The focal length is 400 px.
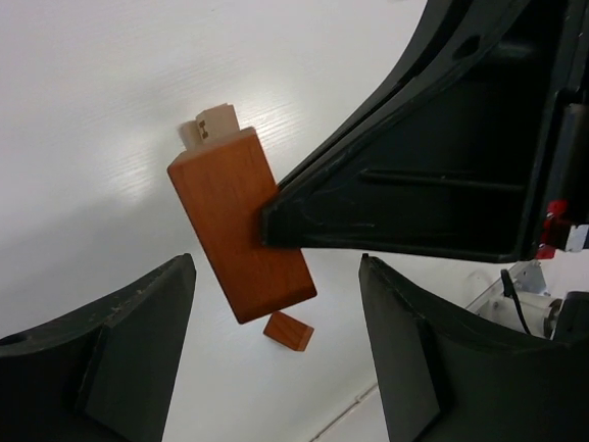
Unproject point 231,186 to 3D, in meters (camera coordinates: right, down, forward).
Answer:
(-0.020, -0.011, 0.125)

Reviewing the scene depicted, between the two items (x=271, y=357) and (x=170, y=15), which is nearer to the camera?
(x=170, y=15)

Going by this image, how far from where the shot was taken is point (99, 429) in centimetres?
7.9

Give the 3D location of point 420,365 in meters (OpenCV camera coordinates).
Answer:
(0.024, 0.028, 0.078)

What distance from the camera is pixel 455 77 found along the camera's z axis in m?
0.112

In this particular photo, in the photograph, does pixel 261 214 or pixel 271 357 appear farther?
pixel 271 357

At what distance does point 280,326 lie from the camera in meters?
0.436

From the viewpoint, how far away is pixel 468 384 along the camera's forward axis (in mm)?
57

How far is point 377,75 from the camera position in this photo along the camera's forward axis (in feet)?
1.634

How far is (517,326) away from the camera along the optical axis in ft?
1.844

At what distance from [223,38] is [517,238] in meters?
0.372

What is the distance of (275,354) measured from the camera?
44.5 centimetres

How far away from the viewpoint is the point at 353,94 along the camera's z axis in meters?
0.482

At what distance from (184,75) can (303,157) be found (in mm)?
153

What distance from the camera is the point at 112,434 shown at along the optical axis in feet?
0.276

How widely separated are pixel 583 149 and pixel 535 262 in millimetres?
600

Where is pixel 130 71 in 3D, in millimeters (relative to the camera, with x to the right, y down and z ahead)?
(-153, -139, 366)

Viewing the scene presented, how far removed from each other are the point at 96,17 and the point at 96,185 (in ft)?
0.494

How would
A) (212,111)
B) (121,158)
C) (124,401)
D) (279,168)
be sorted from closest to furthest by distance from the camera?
(124,401), (121,158), (212,111), (279,168)

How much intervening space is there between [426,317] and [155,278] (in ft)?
0.249

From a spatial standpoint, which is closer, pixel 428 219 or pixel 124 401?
pixel 124 401

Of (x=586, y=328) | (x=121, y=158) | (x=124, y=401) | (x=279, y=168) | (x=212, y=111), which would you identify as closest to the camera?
(x=124, y=401)
